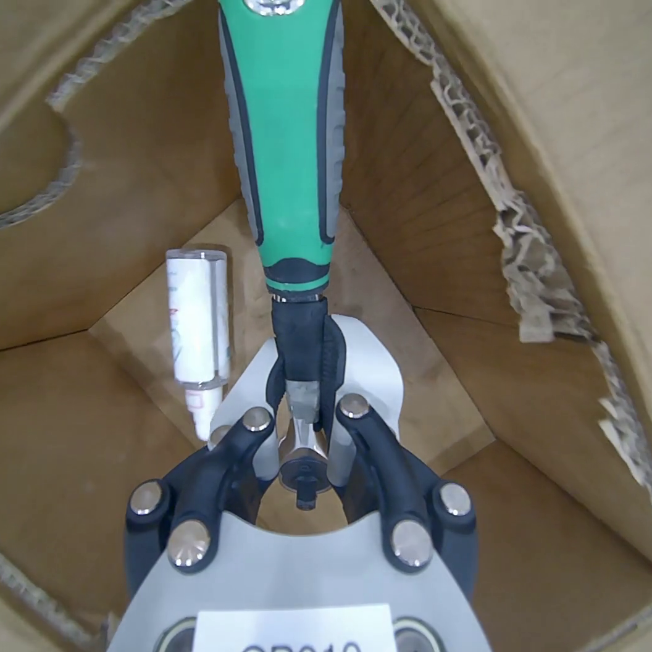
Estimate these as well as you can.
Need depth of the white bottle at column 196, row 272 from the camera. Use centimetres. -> around 19.8 centimetres
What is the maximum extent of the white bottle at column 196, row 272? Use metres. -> around 0.144 metres
